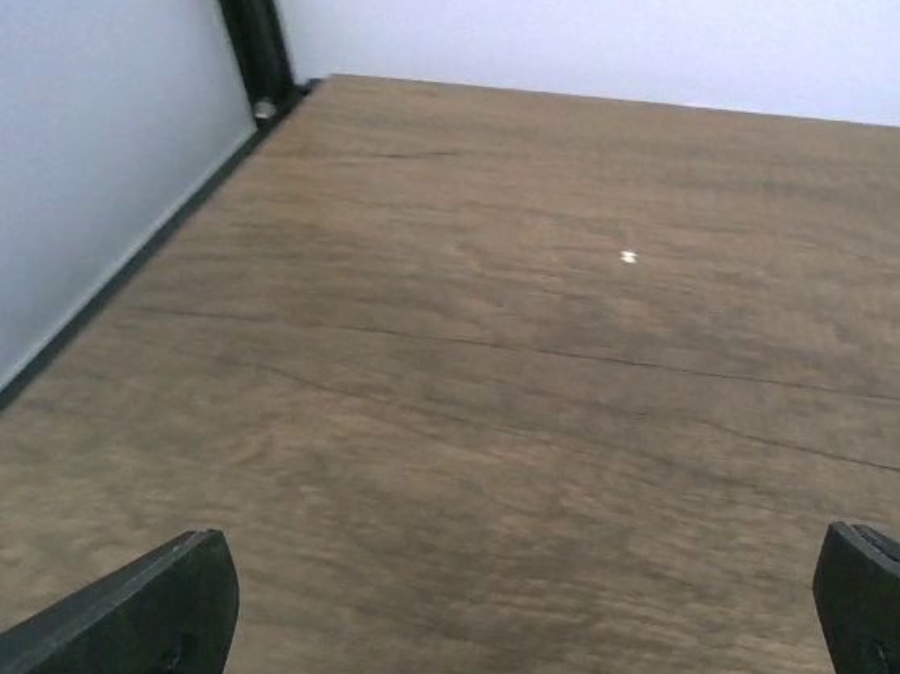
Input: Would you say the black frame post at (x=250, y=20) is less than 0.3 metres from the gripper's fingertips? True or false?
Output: False.
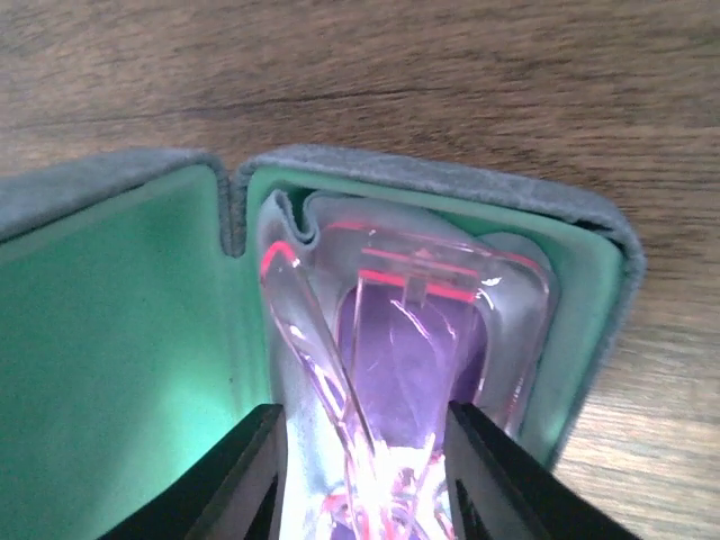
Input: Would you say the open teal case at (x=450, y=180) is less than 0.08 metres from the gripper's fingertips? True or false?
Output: True.
